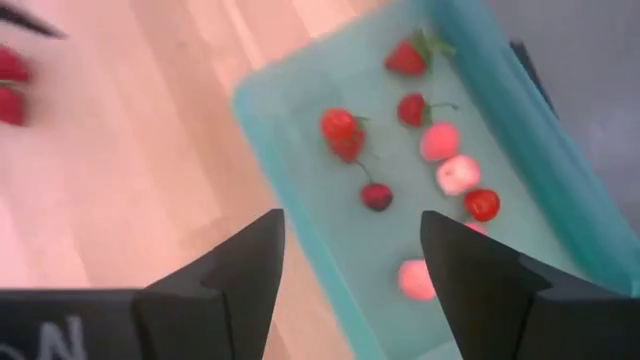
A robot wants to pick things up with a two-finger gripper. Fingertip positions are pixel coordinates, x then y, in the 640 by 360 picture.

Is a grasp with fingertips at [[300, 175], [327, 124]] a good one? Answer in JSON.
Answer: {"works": false, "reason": "finger_hits_object"}

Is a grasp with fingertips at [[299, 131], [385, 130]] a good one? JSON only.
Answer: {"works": true}

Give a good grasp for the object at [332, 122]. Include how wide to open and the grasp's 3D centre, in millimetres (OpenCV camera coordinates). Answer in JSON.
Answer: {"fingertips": [[326, 160], [358, 114]], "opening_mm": 46, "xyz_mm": [19, -33, 263]}

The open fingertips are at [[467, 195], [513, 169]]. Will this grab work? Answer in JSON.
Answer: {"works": false, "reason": "finger_hits_object"}

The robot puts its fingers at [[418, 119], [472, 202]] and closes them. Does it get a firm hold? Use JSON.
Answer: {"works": false, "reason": "blocked"}

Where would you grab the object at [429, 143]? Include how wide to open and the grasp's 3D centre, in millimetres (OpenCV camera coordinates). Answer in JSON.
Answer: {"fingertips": [[416, 173], [471, 147]], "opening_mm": 50, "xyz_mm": [102, -15, 265]}

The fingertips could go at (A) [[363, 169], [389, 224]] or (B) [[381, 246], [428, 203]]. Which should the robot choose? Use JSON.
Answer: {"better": "A", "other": "misses"}

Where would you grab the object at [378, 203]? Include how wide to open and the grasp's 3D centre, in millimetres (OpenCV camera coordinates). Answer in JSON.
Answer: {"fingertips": [[357, 175], [395, 217]], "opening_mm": 47, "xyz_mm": [47, 15, 271]}

